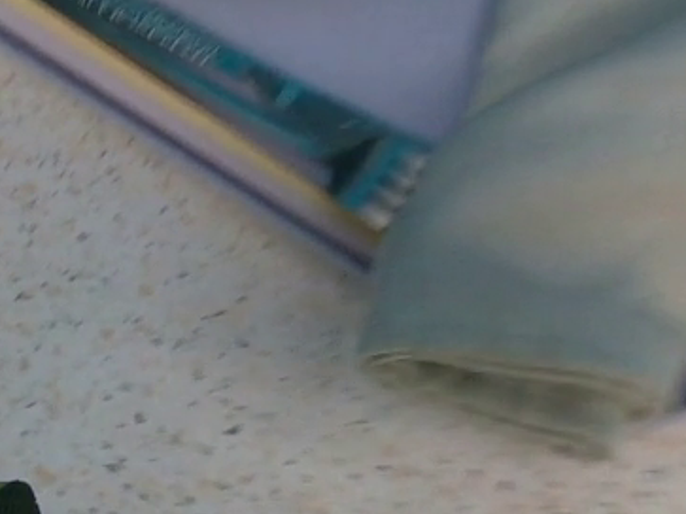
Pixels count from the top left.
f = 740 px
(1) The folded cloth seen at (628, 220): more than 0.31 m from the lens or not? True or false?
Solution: False
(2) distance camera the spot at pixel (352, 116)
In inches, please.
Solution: It's roughly 9.5 in from the lens.
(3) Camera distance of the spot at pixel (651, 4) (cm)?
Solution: Roughly 22.4 cm.
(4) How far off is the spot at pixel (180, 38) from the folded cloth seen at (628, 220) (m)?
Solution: Approximately 0.160 m.
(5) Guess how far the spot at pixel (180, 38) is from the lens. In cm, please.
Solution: Estimated at 25.5 cm.
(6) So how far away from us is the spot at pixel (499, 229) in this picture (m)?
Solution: That's 0.180 m.
